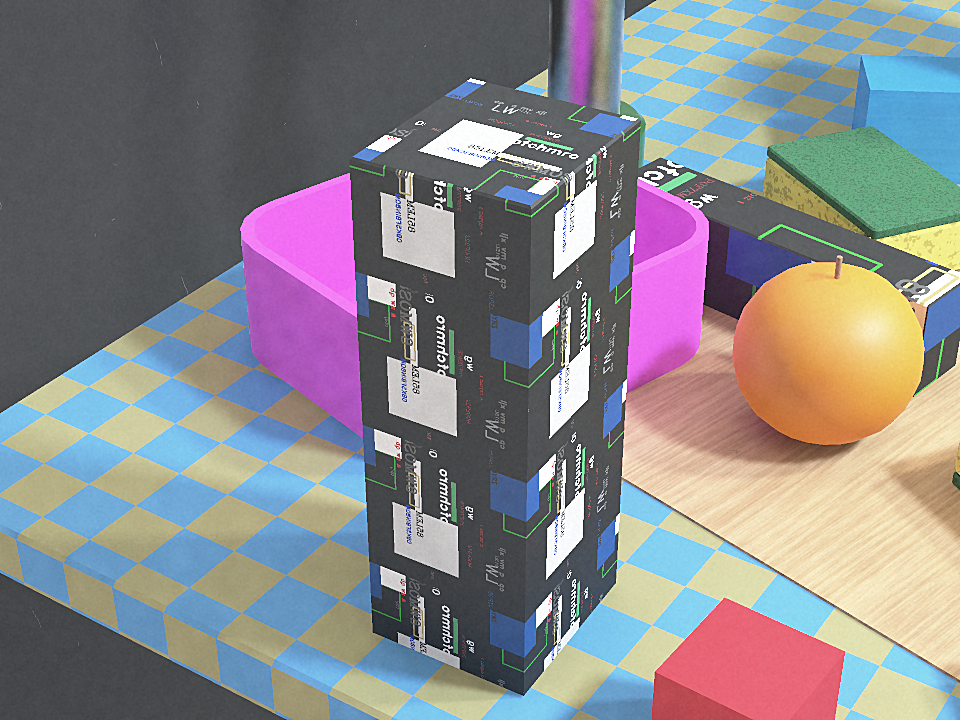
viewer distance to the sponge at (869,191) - 861 millimetres
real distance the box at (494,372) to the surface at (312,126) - 624 millimetres
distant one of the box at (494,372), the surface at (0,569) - the surface at (0,569)
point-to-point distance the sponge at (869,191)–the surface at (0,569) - 465 millimetres
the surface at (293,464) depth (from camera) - 727 millimetres
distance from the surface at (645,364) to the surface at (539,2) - 633 millimetres
